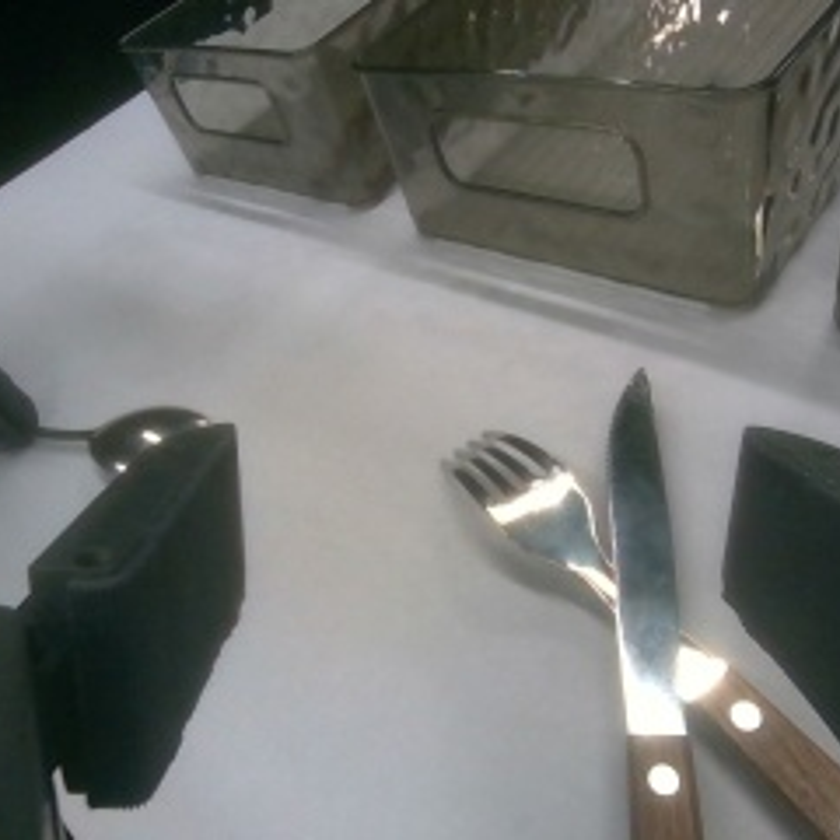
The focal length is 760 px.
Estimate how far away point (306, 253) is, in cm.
34.8
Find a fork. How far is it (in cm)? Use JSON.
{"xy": [523, 484], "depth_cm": 21.1}
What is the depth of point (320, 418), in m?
0.271
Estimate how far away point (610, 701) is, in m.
0.177
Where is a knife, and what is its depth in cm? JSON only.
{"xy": [659, 761], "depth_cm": 15.6}
